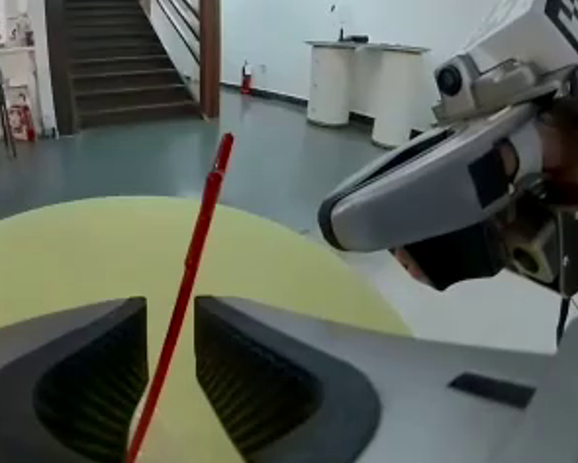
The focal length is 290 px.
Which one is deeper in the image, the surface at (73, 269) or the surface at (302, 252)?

surface at (302, 252)

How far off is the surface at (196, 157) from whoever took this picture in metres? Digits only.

1.81

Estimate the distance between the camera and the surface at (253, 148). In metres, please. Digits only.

2.10

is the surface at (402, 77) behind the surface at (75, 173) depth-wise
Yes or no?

yes

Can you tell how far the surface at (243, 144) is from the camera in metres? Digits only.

2.13

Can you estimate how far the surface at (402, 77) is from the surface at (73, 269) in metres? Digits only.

2.67

